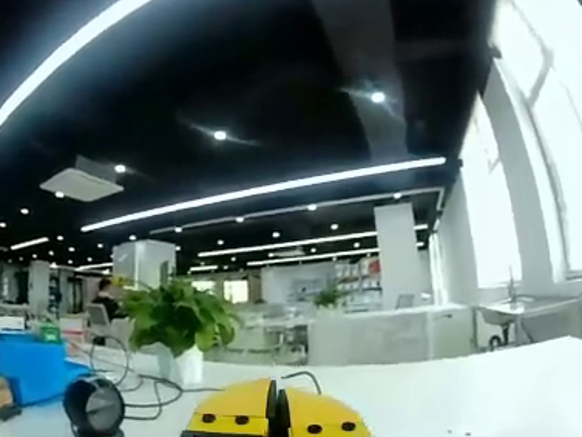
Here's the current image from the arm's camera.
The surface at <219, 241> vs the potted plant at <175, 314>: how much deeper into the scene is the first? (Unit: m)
4.30
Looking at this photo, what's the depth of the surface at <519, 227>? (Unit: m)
2.15
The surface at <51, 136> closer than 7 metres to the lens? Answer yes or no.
Yes.
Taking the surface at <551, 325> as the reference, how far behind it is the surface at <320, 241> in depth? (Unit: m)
3.69
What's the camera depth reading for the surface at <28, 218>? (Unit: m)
4.48
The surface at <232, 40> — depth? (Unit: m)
2.32
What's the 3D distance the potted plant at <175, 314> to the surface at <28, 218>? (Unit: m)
5.73
